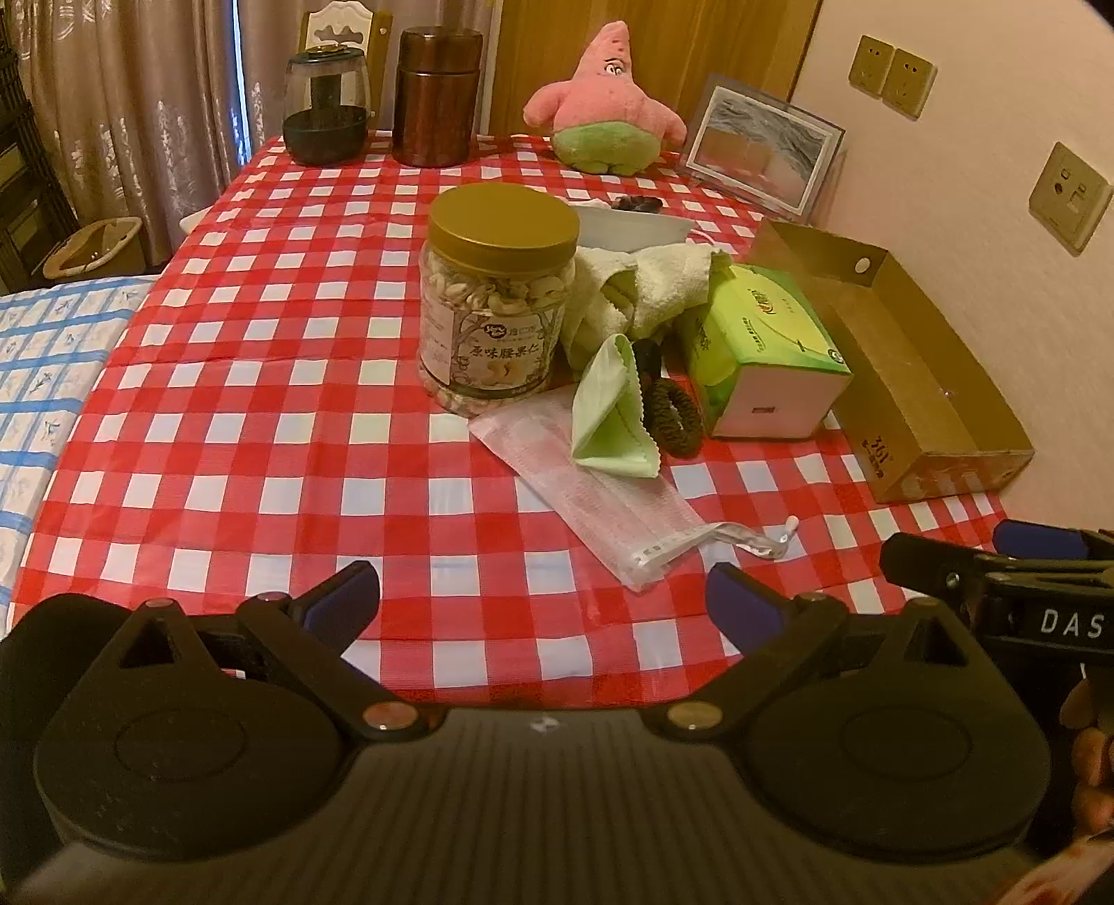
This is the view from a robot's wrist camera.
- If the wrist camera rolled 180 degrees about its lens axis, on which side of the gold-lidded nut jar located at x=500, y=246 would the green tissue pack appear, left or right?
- Left
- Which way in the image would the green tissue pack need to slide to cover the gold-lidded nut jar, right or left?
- Left
